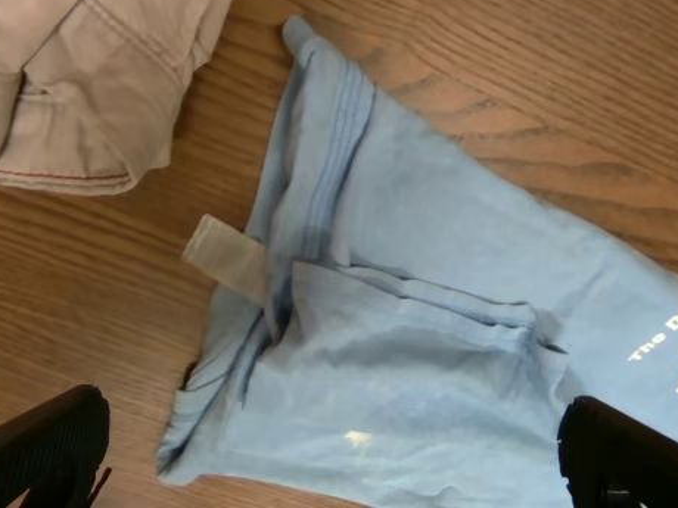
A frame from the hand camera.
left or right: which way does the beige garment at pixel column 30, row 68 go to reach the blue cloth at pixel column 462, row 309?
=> right
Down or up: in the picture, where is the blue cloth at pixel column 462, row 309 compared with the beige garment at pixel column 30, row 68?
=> down
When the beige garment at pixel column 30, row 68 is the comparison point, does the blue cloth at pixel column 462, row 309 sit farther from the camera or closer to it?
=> farther
